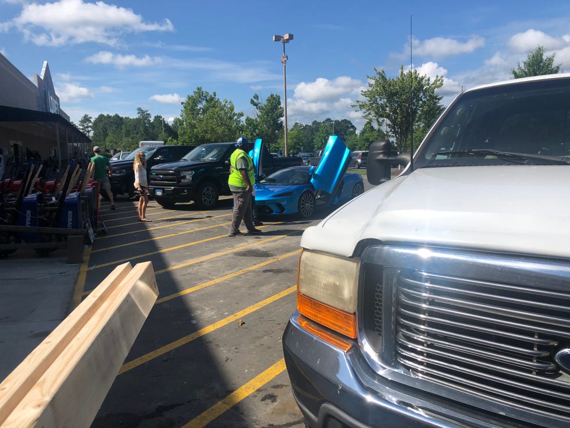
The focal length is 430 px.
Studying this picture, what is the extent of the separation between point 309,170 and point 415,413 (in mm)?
9445

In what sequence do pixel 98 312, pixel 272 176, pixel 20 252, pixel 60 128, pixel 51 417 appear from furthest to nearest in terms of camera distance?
pixel 60 128, pixel 272 176, pixel 20 252, pixel 98 312, pixel 51 417

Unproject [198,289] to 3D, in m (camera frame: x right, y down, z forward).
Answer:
(-1.08, 0.93, 5.28)

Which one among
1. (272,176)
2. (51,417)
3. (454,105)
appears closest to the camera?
(51,417)

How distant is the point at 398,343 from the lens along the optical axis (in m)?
1.56

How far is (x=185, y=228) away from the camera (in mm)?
9453

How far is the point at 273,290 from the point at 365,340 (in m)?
3.53

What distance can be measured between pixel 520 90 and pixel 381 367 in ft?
8.61

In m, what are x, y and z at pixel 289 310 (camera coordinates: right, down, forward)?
(0.05, 1.01, 4.47)

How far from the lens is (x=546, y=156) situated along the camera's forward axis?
8.89 ft

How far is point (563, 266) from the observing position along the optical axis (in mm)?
1238

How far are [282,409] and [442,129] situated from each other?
90.8 inches

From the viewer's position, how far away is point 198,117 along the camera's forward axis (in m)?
46.8

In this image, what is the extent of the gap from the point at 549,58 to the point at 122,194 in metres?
31.0

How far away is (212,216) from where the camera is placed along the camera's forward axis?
11.2m

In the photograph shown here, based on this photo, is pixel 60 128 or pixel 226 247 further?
pixel 60 128

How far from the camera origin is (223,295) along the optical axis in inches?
197

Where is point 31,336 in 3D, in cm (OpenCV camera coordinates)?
(-233, 113, 390)

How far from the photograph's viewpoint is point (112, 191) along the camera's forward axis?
15.0 metres

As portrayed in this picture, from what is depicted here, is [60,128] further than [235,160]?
Yes

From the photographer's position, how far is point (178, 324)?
4.22m

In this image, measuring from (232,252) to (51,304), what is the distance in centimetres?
297

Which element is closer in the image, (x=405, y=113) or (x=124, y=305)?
(x=124, y=305)
